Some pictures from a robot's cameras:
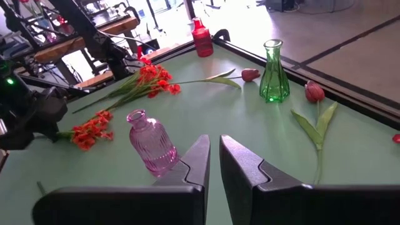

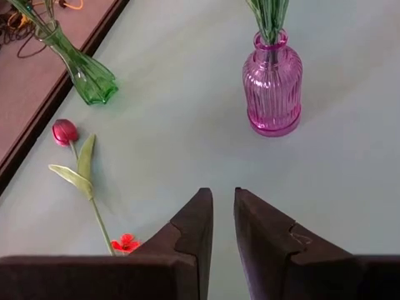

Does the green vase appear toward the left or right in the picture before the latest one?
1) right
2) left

1

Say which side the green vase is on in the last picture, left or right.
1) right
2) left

2

